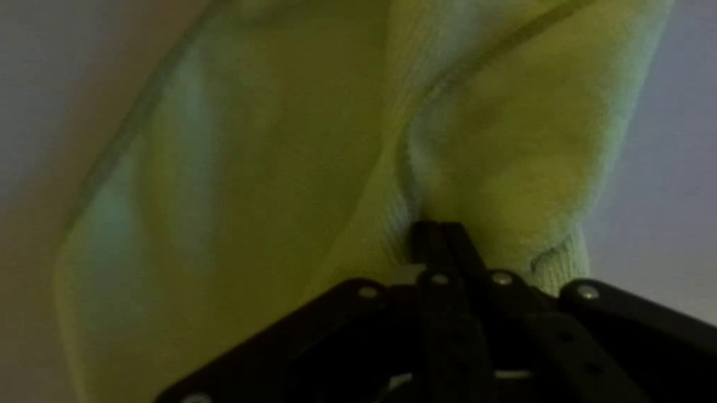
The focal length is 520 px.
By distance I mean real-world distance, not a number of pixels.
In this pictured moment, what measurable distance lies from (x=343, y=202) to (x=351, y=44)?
55mm

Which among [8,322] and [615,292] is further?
[8,322]

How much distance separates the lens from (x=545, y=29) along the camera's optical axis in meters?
0.170

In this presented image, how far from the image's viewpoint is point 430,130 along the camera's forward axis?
0.168m

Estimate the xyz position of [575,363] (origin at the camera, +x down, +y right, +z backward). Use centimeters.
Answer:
(2.8, 3.8, -9.2)

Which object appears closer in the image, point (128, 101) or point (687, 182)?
point (128, 101)

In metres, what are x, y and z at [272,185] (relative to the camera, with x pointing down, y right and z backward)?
(-0.006, -0.030, -0.181)

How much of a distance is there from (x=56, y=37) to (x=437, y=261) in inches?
5.13

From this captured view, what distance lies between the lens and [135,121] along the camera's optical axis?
0.539 ft

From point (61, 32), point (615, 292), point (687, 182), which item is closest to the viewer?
point (615, 292)

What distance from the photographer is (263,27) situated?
0.170 metres

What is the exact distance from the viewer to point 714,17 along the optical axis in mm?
210

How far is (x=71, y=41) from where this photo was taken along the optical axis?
0.154 m

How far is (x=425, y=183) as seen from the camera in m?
0.169

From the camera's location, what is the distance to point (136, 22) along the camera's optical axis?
0.515 feet

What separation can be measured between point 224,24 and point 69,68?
0.160 feet

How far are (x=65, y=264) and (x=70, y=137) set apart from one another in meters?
0.042

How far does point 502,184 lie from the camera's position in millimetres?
166

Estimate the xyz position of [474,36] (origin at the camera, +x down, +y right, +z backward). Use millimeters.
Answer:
(-54, 38, -168)

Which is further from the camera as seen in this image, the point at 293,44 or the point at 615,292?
the point at 293,44

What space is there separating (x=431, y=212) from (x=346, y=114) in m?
0.046

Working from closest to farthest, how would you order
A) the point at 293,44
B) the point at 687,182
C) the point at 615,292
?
the point at 615,292 < the point at 293,44 < the point at 687,182
